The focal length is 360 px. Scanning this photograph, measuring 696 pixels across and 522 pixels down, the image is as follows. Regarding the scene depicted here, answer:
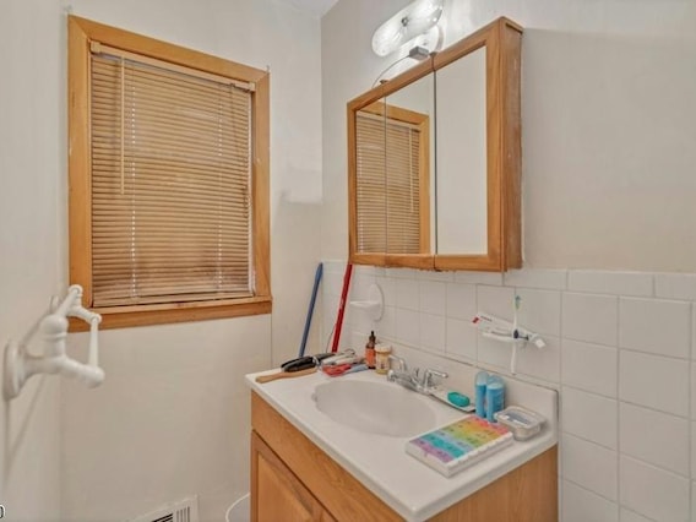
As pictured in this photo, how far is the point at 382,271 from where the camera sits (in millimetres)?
1487

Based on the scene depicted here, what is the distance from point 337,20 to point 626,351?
1760mm

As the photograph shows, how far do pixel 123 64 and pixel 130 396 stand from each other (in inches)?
50.4

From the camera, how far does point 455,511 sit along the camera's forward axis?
75 centimetres

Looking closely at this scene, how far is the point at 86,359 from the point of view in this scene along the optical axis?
1.28 metres

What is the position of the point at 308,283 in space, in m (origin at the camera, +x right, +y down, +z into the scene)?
(-0.21, 0.12, 1.81)

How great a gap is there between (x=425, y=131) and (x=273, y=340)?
112cm

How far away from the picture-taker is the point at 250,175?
5.36 ft

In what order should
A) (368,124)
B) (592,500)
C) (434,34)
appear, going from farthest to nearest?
(368,124)
(434,34)
(592,500)

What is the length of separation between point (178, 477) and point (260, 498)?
1.42 ft

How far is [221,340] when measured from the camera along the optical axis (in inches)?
61.4

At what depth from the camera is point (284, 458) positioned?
1.13 meters

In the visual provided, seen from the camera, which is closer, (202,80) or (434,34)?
(434,34)

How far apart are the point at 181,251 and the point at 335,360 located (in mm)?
775

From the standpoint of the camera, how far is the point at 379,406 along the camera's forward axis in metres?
1.30

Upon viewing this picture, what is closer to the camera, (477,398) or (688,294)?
(688,294)

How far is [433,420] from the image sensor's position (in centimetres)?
110

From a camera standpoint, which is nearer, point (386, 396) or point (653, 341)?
point (653, 341)

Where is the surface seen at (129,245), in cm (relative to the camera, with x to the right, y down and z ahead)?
(-85, -6, 135)

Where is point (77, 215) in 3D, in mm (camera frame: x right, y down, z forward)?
(-965, -163, 1239)

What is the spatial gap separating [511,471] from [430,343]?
49cm

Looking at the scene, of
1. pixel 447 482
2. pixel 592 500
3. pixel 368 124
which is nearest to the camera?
pixel 447 482

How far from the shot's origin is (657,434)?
81 centimetres
